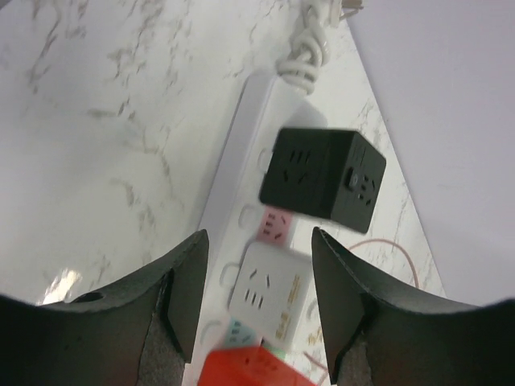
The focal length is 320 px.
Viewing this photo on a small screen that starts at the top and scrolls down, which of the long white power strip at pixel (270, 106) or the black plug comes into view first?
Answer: the long white power strip
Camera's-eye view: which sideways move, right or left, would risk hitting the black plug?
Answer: right
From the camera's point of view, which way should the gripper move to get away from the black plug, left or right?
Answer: left
